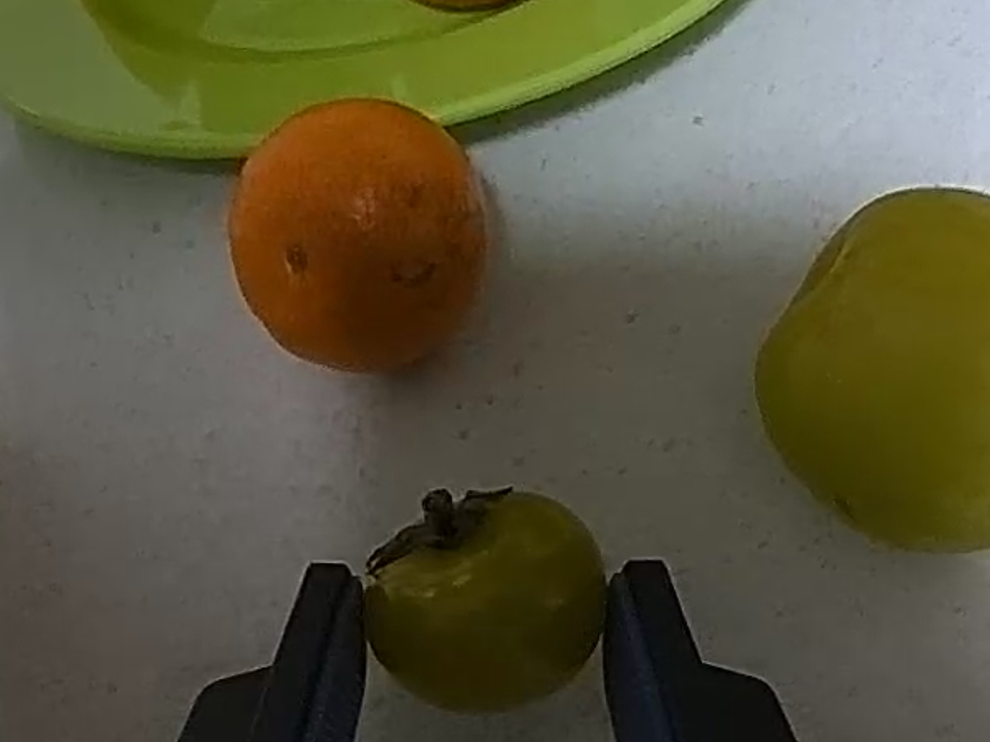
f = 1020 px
**What depth direction, closer to the camera or farther from it, takes the lime green plate @ column 179, row 47 to the bright orange @ column 353, row 212?**
closer

**Imagine someone sliding the bright orange @ column 353, row 212 over to the lime green plate @ column 179, row 47. Right or left, in the image?**
left

**Fingers open to 3.3 inches. Is the bright orange @ column 353, row 212 too wide for them?**
no

**Which way does the lime green plate @ column 179, row 47 have to go in the picture to reach the bright orange @ column 353, row 212? Up or down?**
down

